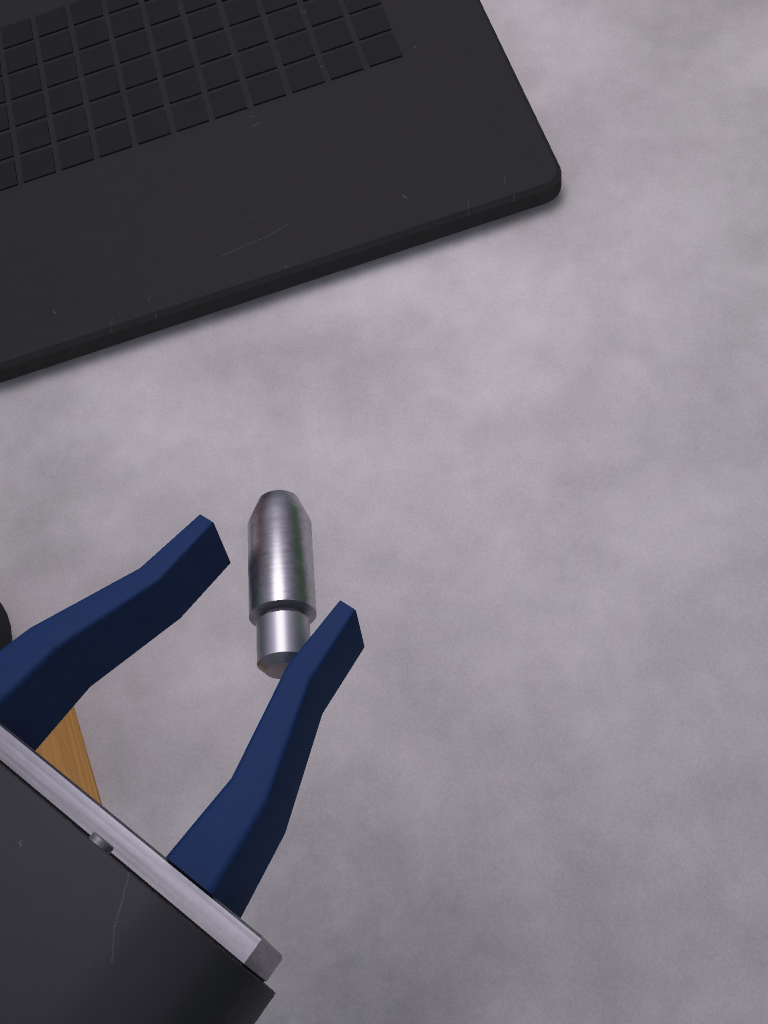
Prompt: Range to the plug at (280, 579)? In millimeters, please. Tell me briefly.
Response: Looks like 221 millimetres.

Prompt: Which would the camera see as farther away: pixel (287, 583) or pixel (367, 177)? Tell me briefly.
Response: It would be pixel (367, 177).

Prompt: Work out whether pixel (171, 137) or pixel (343, 526) is the more distant one. Tell me briefly.
Response: Pixel (171, 137) is further.

Prompt: Report the depth value at pixel (292, 91). In millimeters, please. Tell me briefly.
Response: 448 millimetres, roughly.

Prompt: What is the depth value of pixel (690, 177)? In millimeters, please. Tell me briefly.
Response: Pixel (690, 177) sits about 410 millimetres away.

Prompt: Are the camera and pixel (66, 337) separated by more than 230 millimetres? Write 1 for yes and 0 for no.
Response: 1

Prompt: Q: distance between pixel (292, 91) and the plug at (280, 579)? In millimeters, please. Tell me briefly.
Response: roughly 311 millimetres

